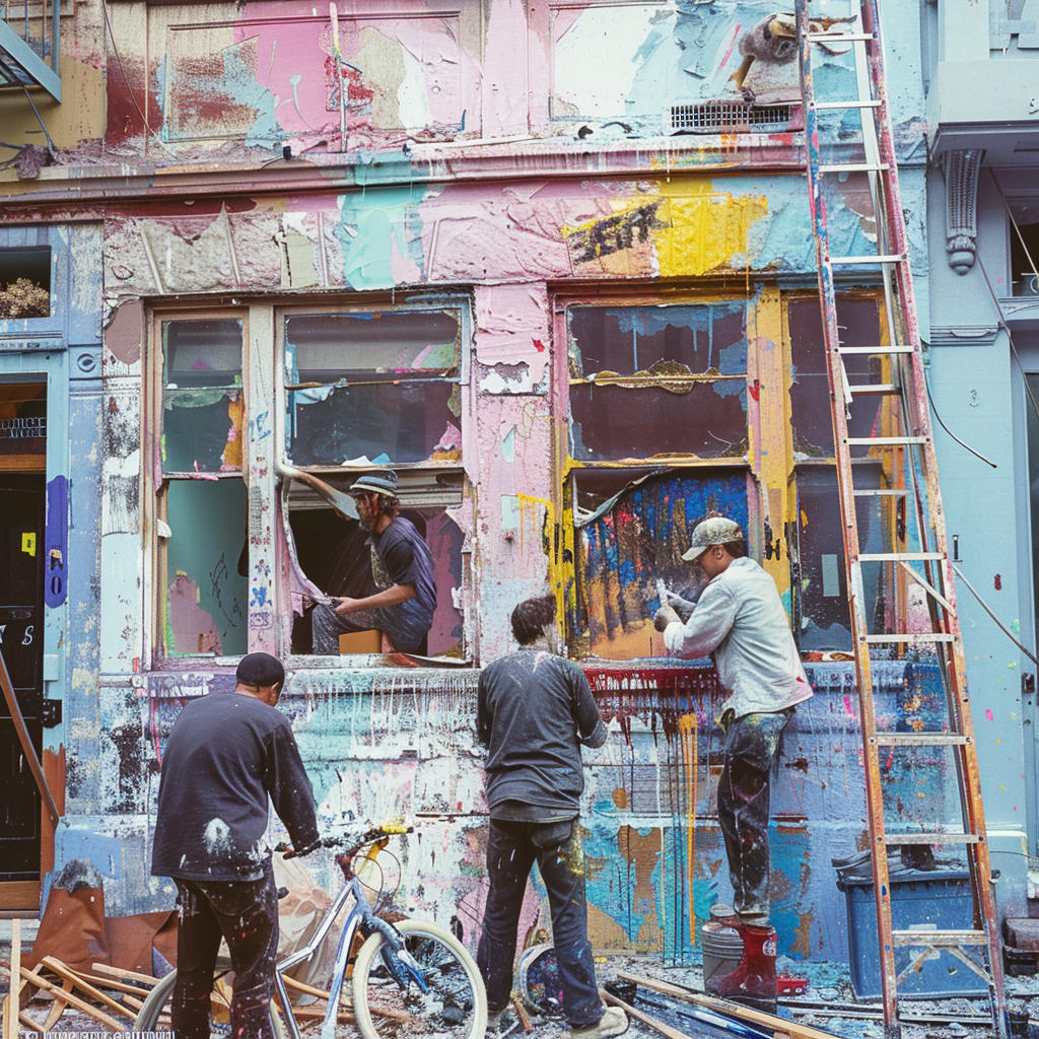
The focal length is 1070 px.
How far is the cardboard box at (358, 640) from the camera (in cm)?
612.9
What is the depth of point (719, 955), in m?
4.977
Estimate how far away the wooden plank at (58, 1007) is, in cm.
483.2
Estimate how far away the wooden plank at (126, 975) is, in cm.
516.4
